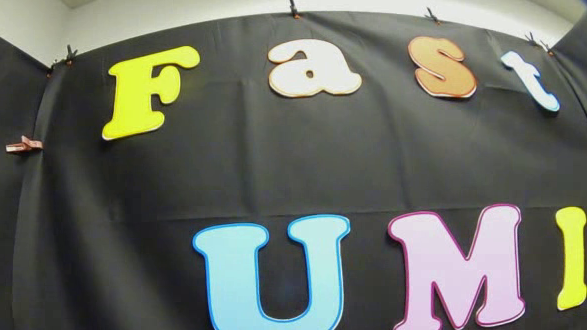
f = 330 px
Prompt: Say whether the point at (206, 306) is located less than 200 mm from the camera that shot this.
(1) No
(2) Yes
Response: (1) No

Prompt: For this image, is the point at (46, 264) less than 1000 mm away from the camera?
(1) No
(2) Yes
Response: (2) Yes

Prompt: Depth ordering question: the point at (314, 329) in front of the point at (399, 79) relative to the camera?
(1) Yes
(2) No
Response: (1) Yes

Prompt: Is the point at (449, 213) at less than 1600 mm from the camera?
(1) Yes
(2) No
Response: (1) Yes

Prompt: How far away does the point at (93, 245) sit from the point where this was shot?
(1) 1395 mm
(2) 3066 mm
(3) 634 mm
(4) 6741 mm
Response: (3) 634 mm

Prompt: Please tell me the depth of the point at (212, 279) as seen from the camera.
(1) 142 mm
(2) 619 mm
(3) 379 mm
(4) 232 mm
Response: (2) 619 mm

